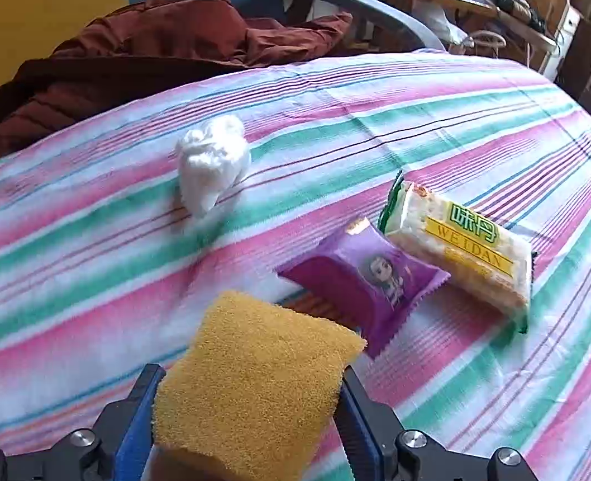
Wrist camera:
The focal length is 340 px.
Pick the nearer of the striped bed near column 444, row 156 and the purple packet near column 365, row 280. The purple packet.
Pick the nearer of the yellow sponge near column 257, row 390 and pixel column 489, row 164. The yellow sponge near column 257, row 390.
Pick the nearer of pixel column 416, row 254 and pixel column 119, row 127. Pixel column 416, row 254.
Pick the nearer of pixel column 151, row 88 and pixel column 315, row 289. Pixel column 315, row 289.
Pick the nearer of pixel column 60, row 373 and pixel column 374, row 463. Pixel column 374, row 463.
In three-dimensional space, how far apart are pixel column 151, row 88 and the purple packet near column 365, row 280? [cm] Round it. Roughly 29 cm.
